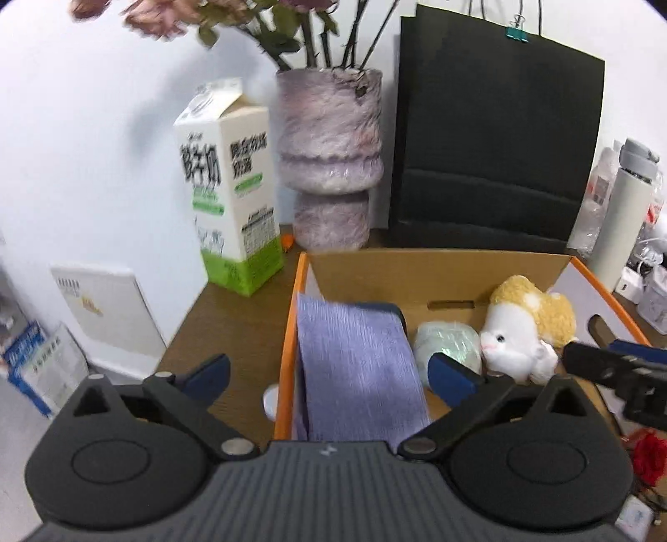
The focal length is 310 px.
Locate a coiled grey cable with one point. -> can't see any coiled grey cable
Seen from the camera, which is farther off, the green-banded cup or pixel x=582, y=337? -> not in the image
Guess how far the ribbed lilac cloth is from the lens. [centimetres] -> 21.7
